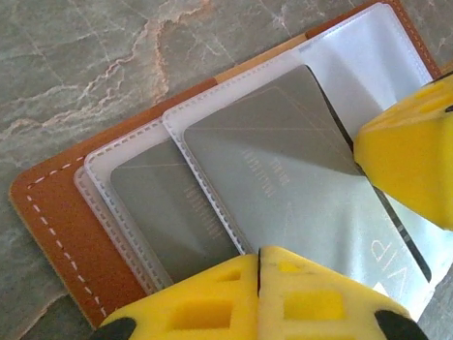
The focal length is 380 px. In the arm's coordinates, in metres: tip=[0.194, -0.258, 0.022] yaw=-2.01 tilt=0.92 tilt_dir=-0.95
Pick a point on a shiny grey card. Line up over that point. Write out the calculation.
Shiny grey card: pixel (275, 176)
Spot straight below the gripper: (238, 268)
Gap right in the picture: about 0.008 m
Gap up in the picture: about 0.025 m
Picture right, in the arm's axes = (cos(yaw), sin(yaw)) = (cos(-2.01), sin(-2.01)) = (-0.425, -0.905)
Picture up, in the arm's axes = (-sin(yaw), cos(yaw)) = (0.905, -0.425)
Move = gap right * picture right + gap up * picture up = 0.008 * (-0.425, -0.905) + 0.025 * (0.905, -0.425) = (0.019, -0.018) m
New position = tip + move = (0.194, -0.258) + (0.019, -0.018) = (0.213, -0.276) m
Length of the move = sqrt(0.019^2 + (-0.018)^2) = 0.026 m
Lined up before the move (within 0.02 m)? 0.026 >= 0.02, so no
